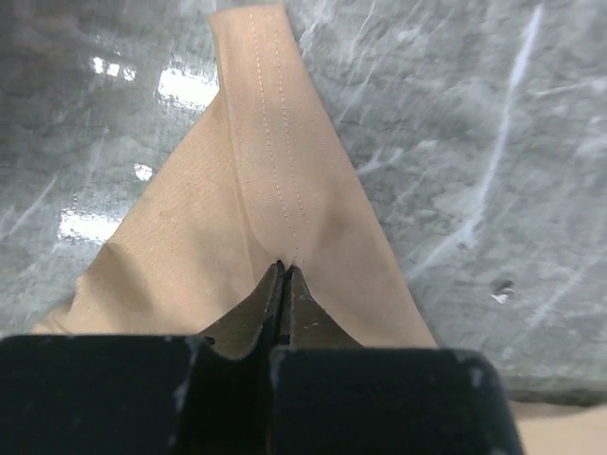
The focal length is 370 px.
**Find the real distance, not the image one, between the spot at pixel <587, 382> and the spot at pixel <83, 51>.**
0.295 m

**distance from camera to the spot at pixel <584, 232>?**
0.180 m

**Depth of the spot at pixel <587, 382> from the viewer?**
0.208 m

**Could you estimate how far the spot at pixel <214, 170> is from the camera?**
0.152 m

